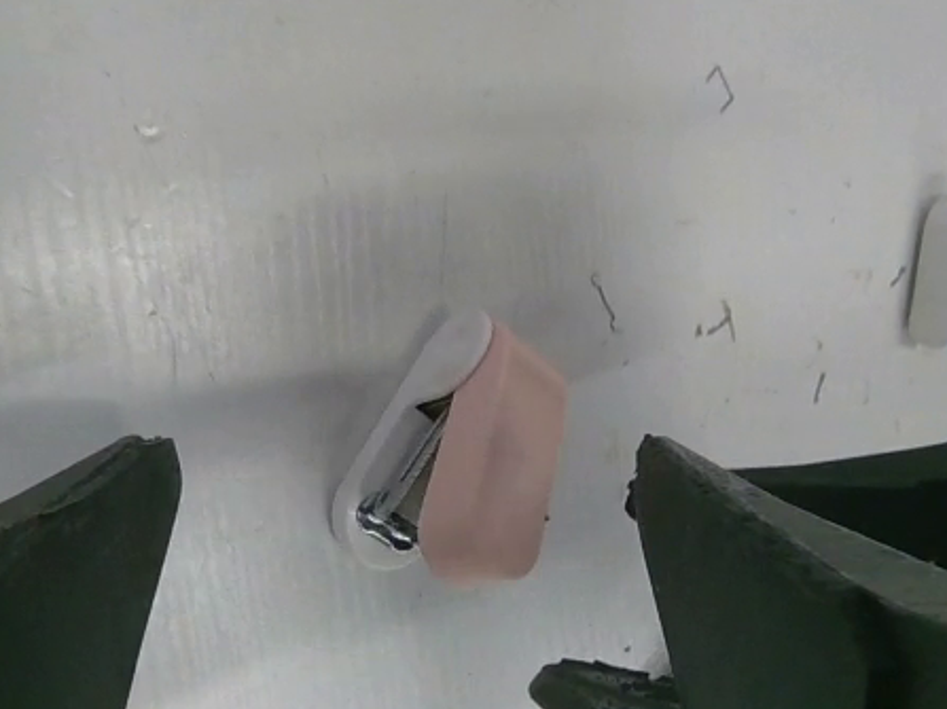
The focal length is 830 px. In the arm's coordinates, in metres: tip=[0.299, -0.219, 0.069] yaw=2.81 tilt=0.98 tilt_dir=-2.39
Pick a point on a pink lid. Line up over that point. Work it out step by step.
Pink lid: at (486, 506)
Where the gripper would land: (273, 419)
Gap right in the picture ≈ 0.034 m
Gap up in the picture ≈ -0.018 m
Picture right, in the arm's axes = (cos(yaw), sin(yaw)) = (cos(2.81), sin(2.81)) = (-0.946, 0.326)
Picture up, in the arm's axes = (-sin(yaw), cos(yaw)) = (-0.326, -0.946)
Move = gap right × picture right + gap up × picture up = 0.034 × (-0.946, 0.326) + (-0.018) × (-0.326, -0.946) = (-0.026, 0.028) m
Goal = tip + move = (0.299, -0.219) + (-0.026, 0.028) = (0.273, -0.191) m
Distance to move = √((-0.026)² + 0.028²) = 0.038 m
Lined up already (within 0.02 m)? 0.038 ≥ 0.02, so no
